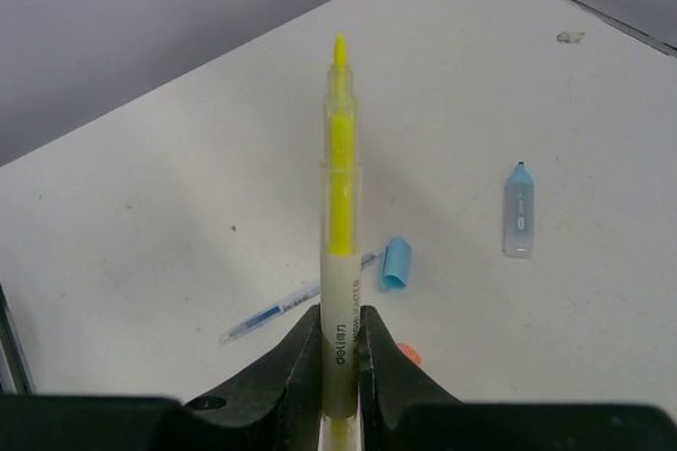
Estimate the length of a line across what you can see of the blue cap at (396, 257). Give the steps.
Real size ~ 4.3 cm
Endpoints: (393, 288), (399, 237)
Size in pixels = sqrt((399 - 393)**2 + (288 - 237)**2) = 51 px
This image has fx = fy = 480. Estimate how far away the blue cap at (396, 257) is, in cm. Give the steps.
Distance = focal length * real size / size in pixels = 480 * 4.3 / 51 = 40.5 cm
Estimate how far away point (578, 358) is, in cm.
35.5
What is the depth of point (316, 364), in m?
0.112
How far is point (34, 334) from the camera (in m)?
0.412
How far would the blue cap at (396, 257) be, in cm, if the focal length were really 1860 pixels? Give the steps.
Distance = focal length * real size / size in pixels = 1860 * 4.3 / 51 = 156.8 cm
